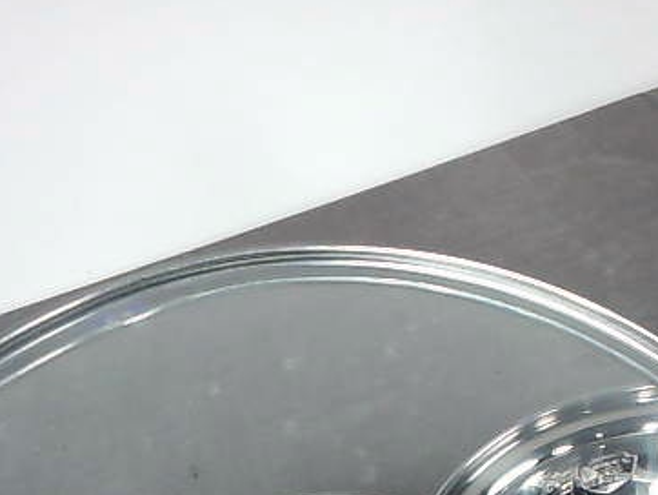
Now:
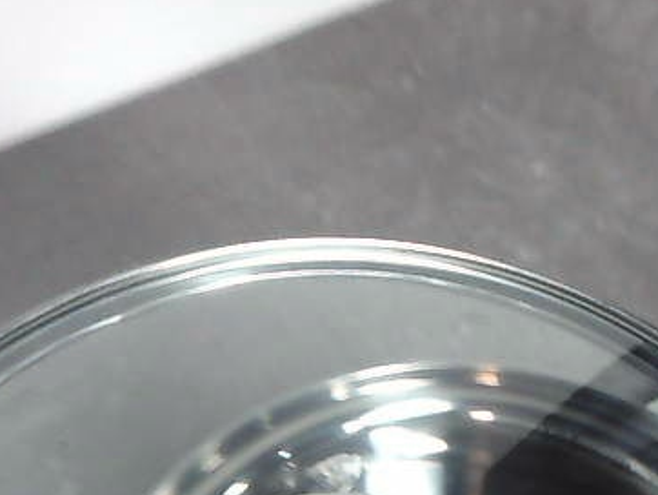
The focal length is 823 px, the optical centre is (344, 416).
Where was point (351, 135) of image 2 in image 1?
[638, 202]
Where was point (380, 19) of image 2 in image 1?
out of view
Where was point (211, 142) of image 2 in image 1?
[508, 204]
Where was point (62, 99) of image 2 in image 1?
[388, 164]
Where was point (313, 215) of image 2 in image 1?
[596, 269]
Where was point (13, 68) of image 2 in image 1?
[355, 139]
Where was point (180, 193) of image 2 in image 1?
[478, 245]
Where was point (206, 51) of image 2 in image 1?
[511, 128]
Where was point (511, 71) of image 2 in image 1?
out of view
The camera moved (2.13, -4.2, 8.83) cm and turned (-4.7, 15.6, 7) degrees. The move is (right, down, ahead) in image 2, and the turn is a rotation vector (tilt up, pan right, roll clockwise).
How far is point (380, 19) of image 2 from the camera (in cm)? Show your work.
Match in image 1: out of view, so can't triangulate
Depth by eye ≈ 74.6 cm
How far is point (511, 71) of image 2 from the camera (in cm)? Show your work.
Match in image 1: out of view, so can't triangulate
Depth by eye ≈ 67.9 cm
